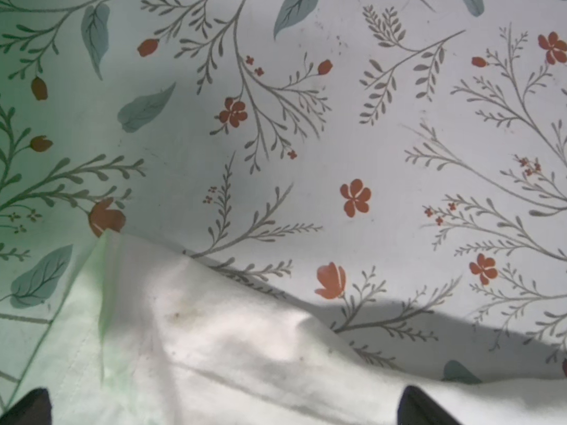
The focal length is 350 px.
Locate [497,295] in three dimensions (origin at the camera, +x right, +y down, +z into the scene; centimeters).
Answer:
(10.3, 3.9, 19.8)

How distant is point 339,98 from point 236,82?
0.052 meters

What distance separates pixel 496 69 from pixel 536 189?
64mm

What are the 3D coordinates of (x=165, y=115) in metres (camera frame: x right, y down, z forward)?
(-0.055, -0.042, 0.155)

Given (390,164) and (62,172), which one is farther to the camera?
(390,164)

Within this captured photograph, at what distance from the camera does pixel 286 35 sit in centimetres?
17.7

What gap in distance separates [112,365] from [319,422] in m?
0.093

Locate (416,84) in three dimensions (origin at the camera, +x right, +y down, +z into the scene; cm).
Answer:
(6.6, -6.2, 19.7)

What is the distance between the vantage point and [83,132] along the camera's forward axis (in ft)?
0.469

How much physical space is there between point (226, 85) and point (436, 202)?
0.118 metres

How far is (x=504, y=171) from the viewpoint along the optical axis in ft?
0.679

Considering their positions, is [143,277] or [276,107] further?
[276,107]

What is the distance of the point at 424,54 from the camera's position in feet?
0.656

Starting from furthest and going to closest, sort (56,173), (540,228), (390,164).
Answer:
(540,228), (390,164), (56,173)

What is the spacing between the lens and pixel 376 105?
0.188 m

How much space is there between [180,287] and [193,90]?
8.6 cm

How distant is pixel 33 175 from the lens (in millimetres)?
135

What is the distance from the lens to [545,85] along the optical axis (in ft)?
0.725

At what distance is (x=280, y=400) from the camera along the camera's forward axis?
0.158 meters

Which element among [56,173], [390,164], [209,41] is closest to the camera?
[56,173]

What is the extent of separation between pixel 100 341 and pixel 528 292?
0.208 m

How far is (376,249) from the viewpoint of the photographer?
7.10 inches

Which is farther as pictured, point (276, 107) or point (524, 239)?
point (524, 239)
